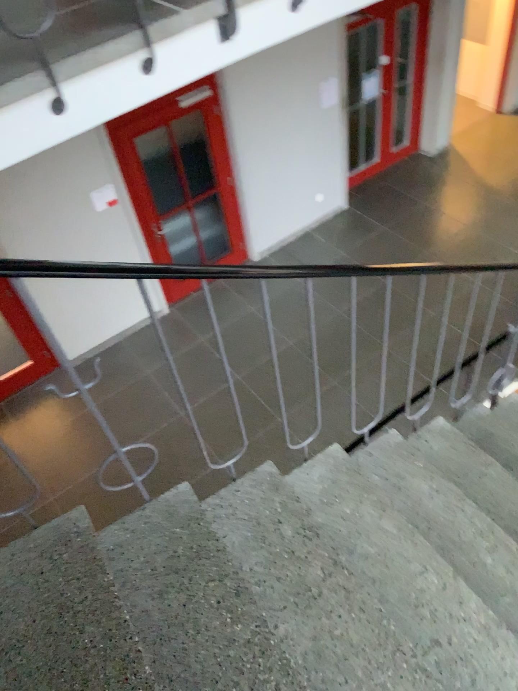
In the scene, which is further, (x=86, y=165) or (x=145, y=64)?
(x=86, y=165)

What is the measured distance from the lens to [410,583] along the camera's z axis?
5.84 feet

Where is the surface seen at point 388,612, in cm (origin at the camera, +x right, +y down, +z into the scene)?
(38, 80, 167)

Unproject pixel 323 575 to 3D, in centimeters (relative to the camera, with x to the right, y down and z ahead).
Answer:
(20, 71, 171)

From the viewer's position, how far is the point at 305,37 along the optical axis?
1900 mm

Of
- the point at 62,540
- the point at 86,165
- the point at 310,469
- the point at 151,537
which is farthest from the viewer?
the point at 86,165

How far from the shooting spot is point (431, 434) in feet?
8.18

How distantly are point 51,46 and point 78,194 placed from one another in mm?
3604

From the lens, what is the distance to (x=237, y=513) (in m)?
1.85

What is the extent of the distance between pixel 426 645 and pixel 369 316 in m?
0.97

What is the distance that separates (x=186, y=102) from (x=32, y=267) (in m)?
0.99

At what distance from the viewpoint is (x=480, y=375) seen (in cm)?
265

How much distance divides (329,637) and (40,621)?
2.47ft

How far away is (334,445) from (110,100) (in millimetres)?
1376

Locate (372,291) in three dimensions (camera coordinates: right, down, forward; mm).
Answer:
(349, -142, 1742)

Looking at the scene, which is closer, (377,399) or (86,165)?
(377,399)

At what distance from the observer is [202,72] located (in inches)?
70.4

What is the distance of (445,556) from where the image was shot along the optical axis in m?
1.98

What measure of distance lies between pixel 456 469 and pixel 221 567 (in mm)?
1201

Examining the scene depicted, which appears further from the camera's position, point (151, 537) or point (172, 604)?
point (151, 537)

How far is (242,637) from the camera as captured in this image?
1456 mm

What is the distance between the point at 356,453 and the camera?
2207 mm

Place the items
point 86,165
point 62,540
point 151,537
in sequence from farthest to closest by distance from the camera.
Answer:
point 86,165 > point 151,537 > point 62,540
